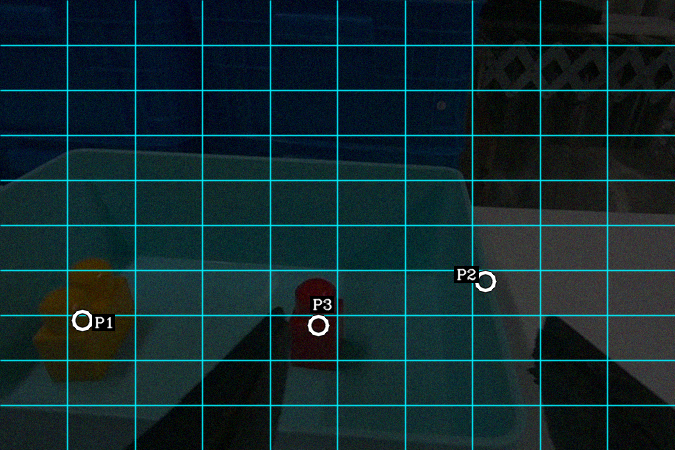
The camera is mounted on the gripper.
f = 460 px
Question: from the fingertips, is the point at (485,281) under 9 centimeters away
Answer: no

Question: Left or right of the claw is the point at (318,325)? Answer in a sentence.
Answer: In this image, the point at (318,325) sits on the gripper's left.

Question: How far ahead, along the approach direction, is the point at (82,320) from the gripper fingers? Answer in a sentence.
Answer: The gripper's remaining advance to be level with the point at (82,320) is 12.8 centimeters.

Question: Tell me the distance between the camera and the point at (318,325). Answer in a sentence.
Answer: The distance from the camera to the point at (318,325) is 28.6 centimeters.

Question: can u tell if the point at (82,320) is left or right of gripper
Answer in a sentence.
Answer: To line up with the point at (82,320), the gripper must shift left.

